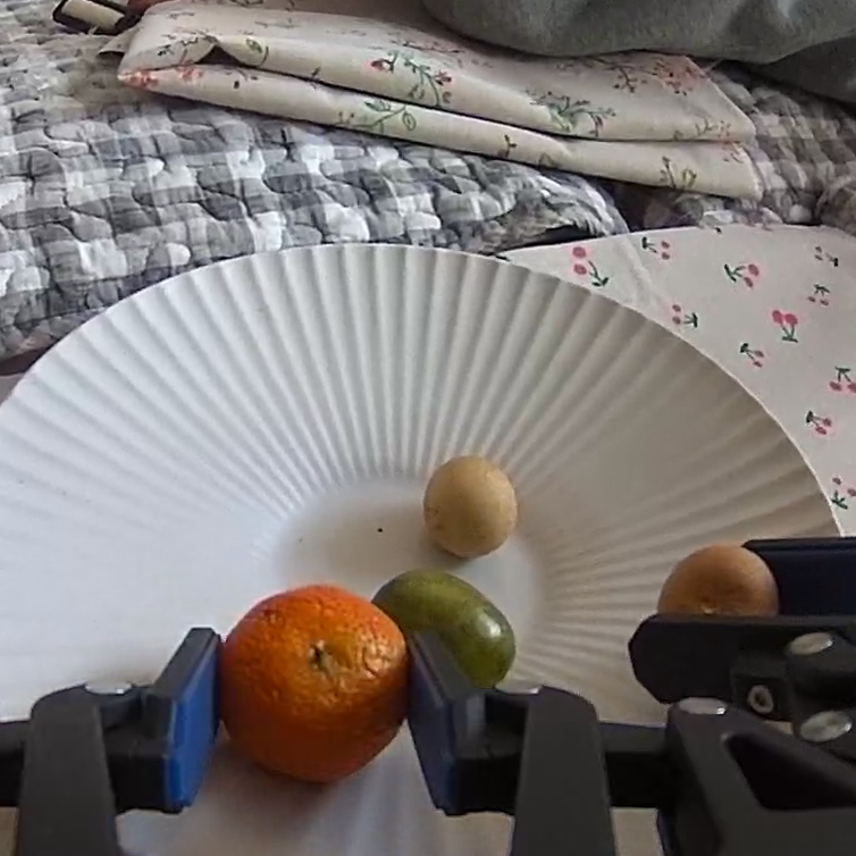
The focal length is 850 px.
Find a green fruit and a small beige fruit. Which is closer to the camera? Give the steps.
Green fruit: at (424, 602), depth ~ 18.5 cm
Small beige fruit: at (468, 504), depth ~ 21.5 cm
Compare the depths: 18.5 < 21.5
Closer to the camera: green fruit
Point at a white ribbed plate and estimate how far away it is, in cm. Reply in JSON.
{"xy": [241, 433], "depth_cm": 23.9}
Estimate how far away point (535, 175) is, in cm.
34.4
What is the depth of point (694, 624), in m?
0.146
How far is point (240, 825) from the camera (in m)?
0.140
